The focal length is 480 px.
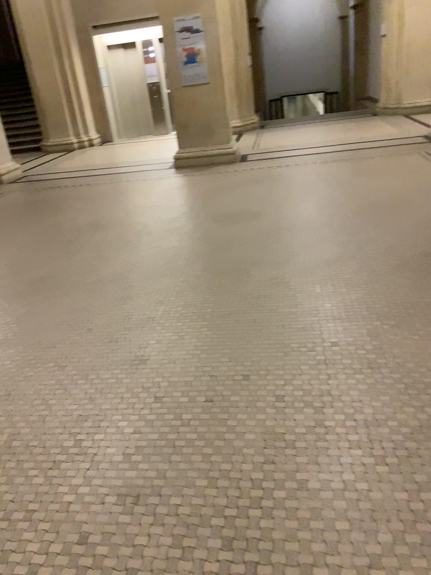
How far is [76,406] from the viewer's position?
2184mm

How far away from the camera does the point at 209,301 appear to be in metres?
3.04

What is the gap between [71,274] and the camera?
12.4 ft

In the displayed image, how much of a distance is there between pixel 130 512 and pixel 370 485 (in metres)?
0.82

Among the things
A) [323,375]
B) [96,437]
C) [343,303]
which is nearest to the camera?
[96,437]

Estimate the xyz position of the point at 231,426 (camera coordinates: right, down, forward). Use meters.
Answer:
(0.07, 0.60, 1.95)

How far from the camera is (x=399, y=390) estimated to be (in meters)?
2.03

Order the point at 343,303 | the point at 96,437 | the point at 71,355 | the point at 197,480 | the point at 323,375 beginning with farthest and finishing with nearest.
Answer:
the point at 343,303 → the point at 71,355 → the point at 323,375 → the point at 96,437 → the point at 197,480

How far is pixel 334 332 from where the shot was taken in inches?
99.1

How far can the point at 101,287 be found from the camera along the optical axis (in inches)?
136

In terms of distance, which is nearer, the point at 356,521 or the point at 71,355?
the point at 356,521

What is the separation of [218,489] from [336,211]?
10.8 ft

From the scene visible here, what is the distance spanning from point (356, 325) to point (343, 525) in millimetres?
1246

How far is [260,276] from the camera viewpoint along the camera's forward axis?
330cm

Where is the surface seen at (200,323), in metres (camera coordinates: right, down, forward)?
(-0.09, 0.25, 2.78)

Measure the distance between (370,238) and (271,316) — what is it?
4.63ft

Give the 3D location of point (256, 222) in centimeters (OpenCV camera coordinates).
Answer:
(39, -55, 443)

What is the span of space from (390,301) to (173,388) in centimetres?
138

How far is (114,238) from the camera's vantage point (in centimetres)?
451

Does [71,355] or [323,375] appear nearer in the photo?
[323,375]

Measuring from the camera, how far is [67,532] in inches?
61.7

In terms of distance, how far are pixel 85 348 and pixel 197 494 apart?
1.26 meters
